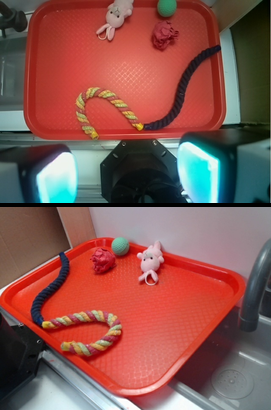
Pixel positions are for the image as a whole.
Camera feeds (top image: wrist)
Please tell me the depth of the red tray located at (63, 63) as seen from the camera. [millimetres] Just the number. 279
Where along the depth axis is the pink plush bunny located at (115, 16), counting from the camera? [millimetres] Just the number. 261
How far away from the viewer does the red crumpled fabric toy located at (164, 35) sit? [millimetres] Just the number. 246
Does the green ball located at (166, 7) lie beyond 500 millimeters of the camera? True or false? false
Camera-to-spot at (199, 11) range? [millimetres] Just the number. 291
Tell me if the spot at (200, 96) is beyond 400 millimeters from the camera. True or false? false
